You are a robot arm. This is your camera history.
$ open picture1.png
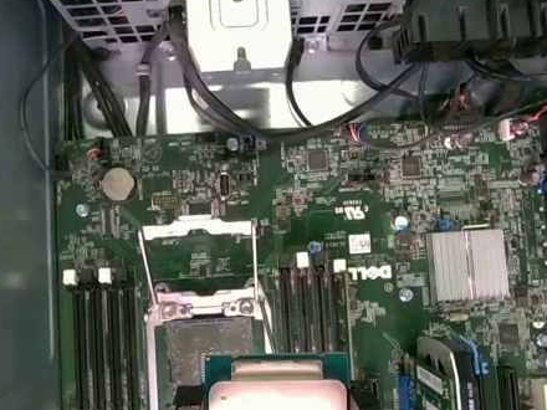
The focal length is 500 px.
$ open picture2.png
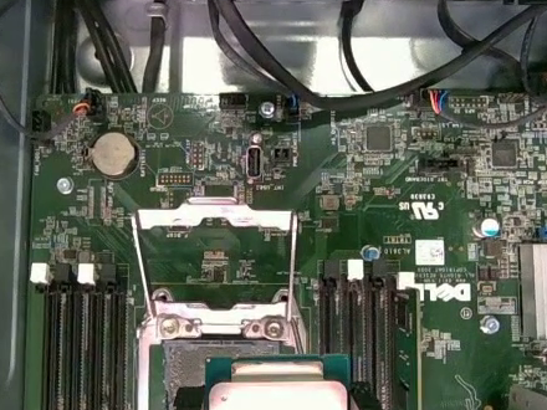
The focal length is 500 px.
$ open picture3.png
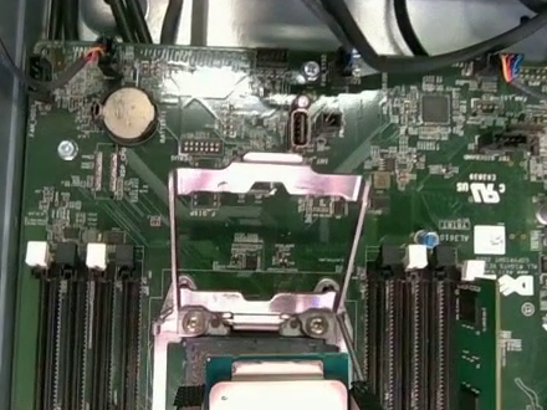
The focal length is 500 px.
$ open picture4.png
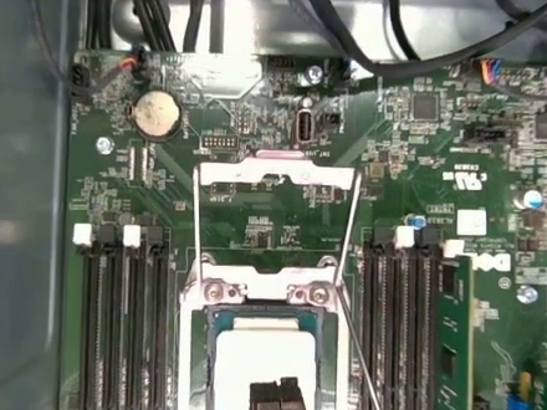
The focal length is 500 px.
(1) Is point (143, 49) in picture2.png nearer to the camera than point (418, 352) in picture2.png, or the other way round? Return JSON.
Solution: {"answer": "point (418, 352) in picture2.png"}
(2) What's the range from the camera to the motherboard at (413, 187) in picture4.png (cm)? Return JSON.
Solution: {"answer_cm": 23.0}
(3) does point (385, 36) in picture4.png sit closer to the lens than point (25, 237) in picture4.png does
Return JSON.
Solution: {"answer": false}
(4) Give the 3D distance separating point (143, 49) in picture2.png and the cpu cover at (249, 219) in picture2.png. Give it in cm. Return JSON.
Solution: {"answer_cm": 10.6}
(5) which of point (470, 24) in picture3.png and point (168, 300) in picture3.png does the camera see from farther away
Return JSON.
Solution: {"answer": "point (470, 24) in picture3.png"}
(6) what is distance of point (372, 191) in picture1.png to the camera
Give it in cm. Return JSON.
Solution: {"answer_cm": 30.9}
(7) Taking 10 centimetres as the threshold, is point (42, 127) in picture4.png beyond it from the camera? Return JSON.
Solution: {"answer": true}
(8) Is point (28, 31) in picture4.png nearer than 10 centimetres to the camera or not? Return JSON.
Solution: {"answer": false}
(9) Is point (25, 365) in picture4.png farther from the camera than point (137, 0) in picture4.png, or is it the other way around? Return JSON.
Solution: {"answer": "point (137, 0) in picture4.png"}
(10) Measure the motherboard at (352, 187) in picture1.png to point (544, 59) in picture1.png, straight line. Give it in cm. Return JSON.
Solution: {"answer_cm": 14.0}
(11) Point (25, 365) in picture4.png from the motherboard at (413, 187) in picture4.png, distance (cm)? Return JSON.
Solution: {"answer_cm": 17.9}
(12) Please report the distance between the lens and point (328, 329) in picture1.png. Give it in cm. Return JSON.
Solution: {"answer_cm": 29.6}
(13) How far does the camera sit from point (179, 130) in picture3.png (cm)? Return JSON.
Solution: {"answer_cm": 19.2}
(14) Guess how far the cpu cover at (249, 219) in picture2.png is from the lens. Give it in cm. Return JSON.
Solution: {"answer_cm": 22.5}
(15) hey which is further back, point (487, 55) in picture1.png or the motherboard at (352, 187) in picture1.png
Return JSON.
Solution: {"answer": "motherboard at (352, 187) in picture1.png"}
